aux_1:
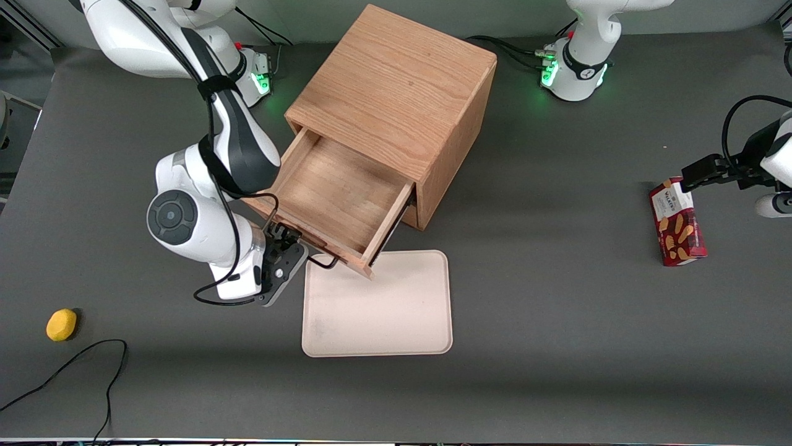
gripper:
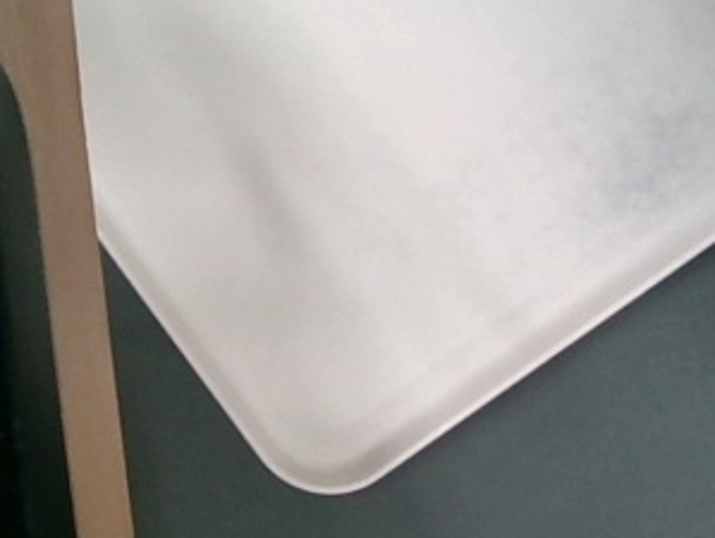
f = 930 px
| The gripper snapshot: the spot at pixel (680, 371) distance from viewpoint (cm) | 36 |
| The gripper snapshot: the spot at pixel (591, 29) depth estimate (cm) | 35 |
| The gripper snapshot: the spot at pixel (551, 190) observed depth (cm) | 36 |
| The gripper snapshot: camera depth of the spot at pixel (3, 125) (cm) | 12 |
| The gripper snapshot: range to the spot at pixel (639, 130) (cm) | 36 |
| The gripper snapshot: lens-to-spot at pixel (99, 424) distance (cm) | 22 |
